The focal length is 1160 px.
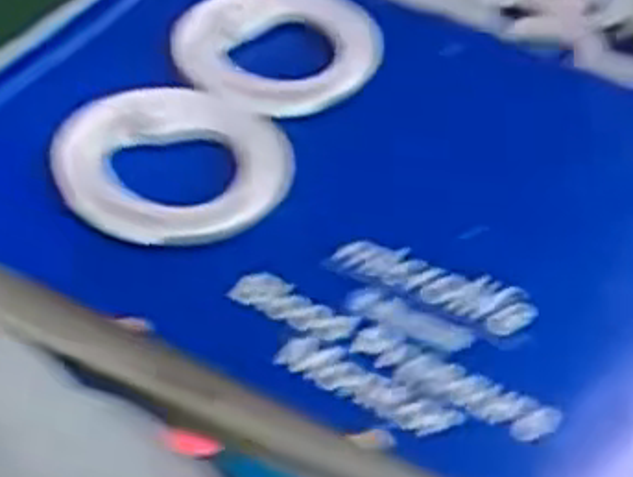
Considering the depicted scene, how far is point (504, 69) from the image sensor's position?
0.806m

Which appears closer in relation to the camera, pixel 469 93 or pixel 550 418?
pixel 550 418

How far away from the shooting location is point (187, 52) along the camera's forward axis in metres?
0.805

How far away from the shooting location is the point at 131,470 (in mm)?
378

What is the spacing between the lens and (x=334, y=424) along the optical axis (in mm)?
616

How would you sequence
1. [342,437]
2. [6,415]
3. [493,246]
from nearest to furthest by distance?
[6,415]
[342,437]
[493,246]

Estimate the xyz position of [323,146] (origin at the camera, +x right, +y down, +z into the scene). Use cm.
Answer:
(0.5, -6.3, 81.3)

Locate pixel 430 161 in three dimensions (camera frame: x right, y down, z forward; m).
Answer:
(0.079, -0.053, 0.802)

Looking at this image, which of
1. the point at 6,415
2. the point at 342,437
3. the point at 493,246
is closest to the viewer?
the point at 6,415

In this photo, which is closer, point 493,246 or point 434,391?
point 434,391

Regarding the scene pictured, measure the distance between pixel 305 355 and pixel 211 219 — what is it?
10.1 centimetres

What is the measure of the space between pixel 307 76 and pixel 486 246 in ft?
0.546

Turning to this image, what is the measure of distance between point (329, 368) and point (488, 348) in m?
0.094

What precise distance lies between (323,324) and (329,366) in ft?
0.087

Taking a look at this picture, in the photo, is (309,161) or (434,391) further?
(309,161)

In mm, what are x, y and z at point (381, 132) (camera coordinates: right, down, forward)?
(45, -74, 812)

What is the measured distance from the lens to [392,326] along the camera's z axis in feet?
2.119

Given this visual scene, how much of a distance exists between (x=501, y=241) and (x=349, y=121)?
0.137m

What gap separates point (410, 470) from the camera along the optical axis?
60.3 centimetres

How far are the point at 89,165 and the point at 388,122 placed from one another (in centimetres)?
22.5

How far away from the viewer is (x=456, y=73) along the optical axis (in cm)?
82.1

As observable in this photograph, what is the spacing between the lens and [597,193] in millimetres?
767

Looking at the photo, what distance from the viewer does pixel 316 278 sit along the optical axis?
676mm
